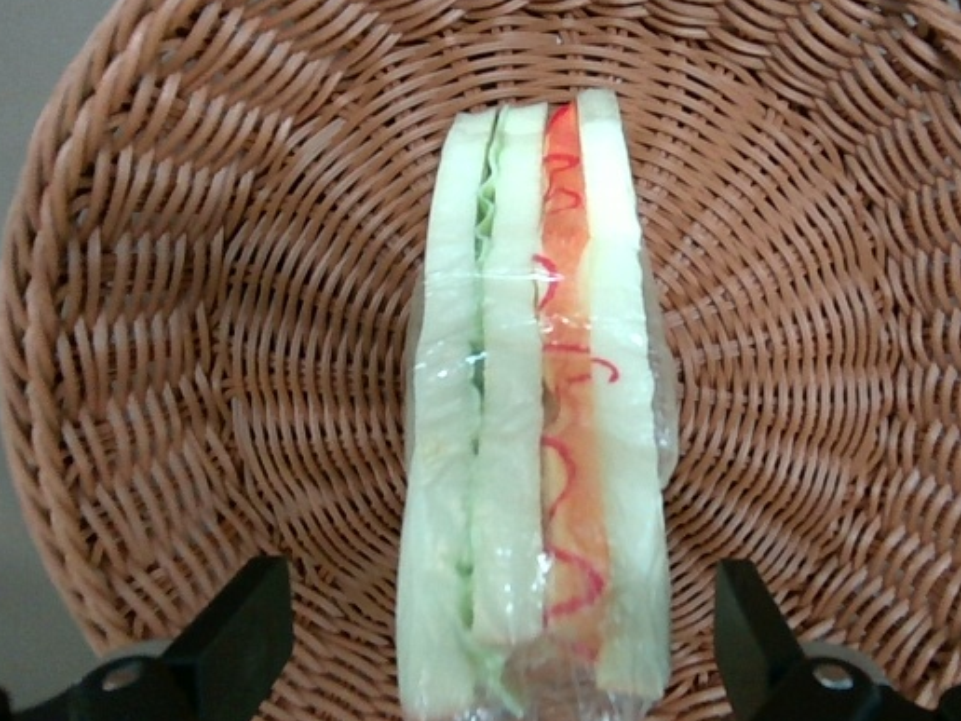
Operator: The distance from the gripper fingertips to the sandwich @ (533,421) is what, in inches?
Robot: 1.7 in
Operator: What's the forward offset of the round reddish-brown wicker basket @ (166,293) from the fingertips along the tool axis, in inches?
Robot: 2.3 in
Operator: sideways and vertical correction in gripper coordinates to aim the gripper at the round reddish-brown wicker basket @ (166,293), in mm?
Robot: left 103 mm, up 57 mm
